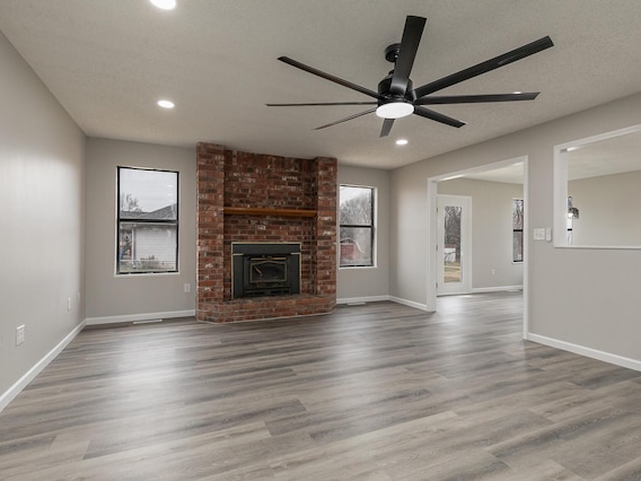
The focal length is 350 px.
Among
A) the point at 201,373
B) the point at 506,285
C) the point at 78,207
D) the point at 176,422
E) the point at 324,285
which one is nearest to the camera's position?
the point at 176,422

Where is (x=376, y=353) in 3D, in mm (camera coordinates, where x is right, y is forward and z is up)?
(548, 3459, -1117)

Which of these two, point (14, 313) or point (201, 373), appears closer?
point (14, 313)

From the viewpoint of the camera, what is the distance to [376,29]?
218 cm

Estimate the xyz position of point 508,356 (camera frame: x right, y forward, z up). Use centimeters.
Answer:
(183, 345, -113)

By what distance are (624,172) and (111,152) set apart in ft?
28.4

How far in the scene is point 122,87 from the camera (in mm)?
2983

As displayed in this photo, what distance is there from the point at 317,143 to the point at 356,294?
280 cm

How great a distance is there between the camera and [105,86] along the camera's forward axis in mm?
2963

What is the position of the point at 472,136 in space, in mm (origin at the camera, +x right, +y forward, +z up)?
(1873, 4369, 1288)

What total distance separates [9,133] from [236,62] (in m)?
1.59

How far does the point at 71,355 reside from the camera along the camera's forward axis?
10.8ft

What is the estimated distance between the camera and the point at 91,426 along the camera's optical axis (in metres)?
2.06

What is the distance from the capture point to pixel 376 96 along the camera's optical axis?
227 cm

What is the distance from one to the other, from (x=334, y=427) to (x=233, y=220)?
3733mm

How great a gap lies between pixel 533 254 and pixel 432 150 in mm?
1992

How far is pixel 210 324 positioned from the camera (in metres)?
4.56

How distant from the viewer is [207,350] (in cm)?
349

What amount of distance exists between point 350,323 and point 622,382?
273 centimetres

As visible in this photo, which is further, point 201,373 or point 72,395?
point 201,373

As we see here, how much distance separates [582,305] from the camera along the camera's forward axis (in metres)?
3.53

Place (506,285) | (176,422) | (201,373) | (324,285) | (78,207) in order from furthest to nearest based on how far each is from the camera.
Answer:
(506,285)
(324,285)
(78,207)
(201,373)
(176,422)

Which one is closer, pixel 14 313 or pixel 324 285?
pixel 14 313
